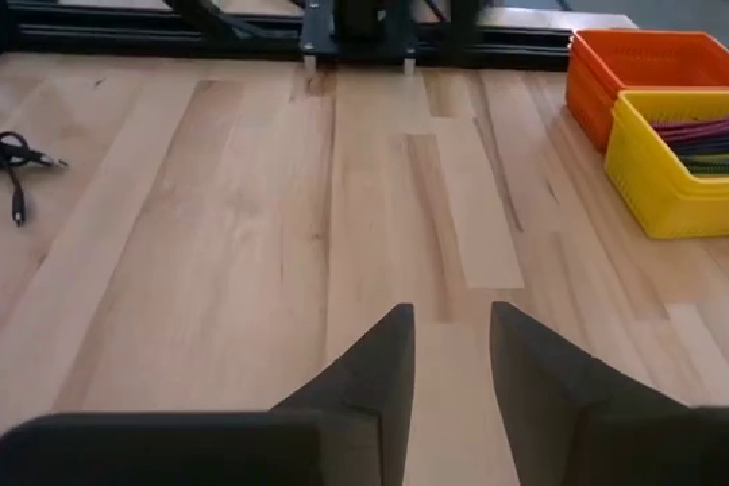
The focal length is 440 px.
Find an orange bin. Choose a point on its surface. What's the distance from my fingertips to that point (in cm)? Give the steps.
Where the fingertips would meet: pixel (457, 320), depth ~ 10.9 cm
Orange bin: pixel (648, 68), depth ~ 46.0 cm
Ahead = object depth - fingertip depth = 46.0 - 10.9 = 35.1 cm
Right of the fingertips ~ 23.7 cm
Down from the fingertips ~ -20.7 cm
Straight-line distance = sqrt(ahead**2 + right**2 + down**2) = sqrt(35.1**2 + 23.7**2 + (-20.7)**2) = 47.1 cm
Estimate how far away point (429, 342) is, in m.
0.269
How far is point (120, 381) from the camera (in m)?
0.237
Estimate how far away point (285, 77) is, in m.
0.454
